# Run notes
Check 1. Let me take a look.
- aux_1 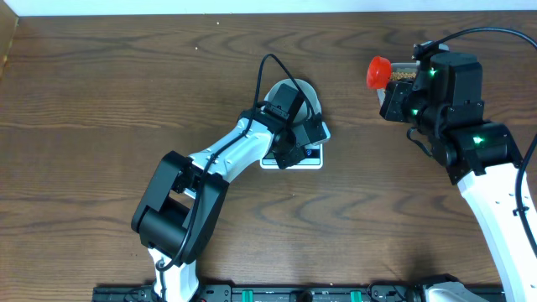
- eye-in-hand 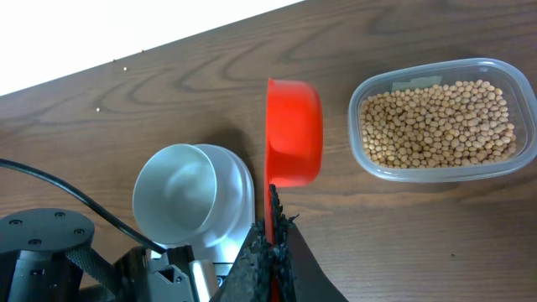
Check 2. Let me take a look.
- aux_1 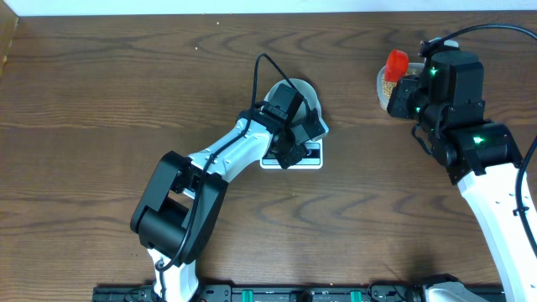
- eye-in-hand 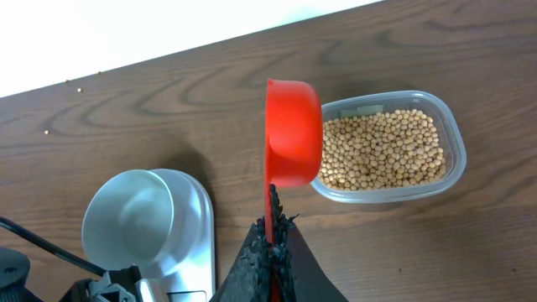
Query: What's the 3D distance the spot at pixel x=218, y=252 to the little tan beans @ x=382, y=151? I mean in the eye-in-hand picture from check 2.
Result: approx. 24.0 cm
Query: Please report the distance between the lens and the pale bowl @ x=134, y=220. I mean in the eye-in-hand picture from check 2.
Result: approx. 36.5 cm
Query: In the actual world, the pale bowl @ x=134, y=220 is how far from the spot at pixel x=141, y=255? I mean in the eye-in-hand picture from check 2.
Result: approx. 5.1 cm
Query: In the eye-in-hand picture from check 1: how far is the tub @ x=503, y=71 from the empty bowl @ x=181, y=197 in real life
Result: approx. 39.0 cm
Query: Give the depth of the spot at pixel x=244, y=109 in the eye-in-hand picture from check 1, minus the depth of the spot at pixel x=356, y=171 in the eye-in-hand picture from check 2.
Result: 12.7 cm
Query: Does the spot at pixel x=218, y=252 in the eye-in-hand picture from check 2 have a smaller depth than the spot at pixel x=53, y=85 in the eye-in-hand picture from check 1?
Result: yes
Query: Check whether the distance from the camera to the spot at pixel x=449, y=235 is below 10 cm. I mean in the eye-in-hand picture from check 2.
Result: no
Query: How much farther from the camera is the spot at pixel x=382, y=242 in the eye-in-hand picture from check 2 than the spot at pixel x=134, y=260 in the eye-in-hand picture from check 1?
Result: 5.7 cm
